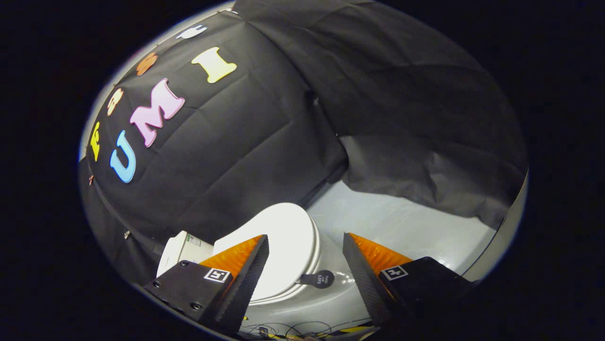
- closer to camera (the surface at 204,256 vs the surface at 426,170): The surface at 204,256.
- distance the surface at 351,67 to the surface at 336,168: 77.8 centimeters.
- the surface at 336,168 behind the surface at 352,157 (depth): 15.8 centimeters.
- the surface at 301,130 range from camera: 83.3 centimeters.
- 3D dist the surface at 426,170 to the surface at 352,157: 48.6 centimeters.
